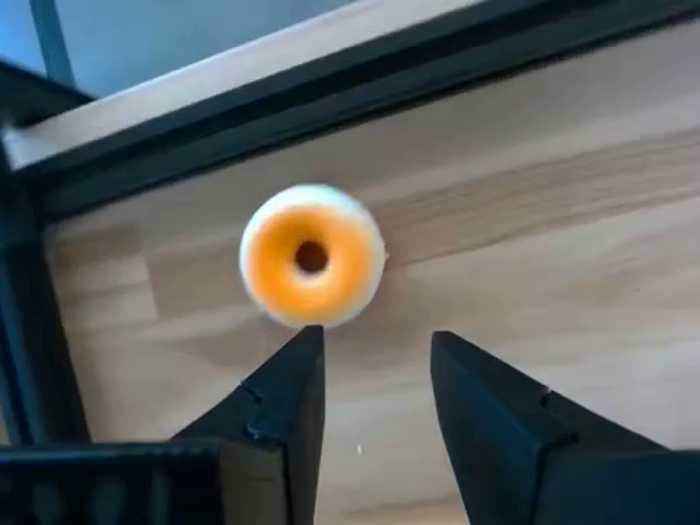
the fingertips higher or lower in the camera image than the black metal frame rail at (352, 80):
lower
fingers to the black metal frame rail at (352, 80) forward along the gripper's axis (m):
0.12
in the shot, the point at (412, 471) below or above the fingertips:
below
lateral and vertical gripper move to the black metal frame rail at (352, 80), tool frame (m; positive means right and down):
-0.01, -0.06
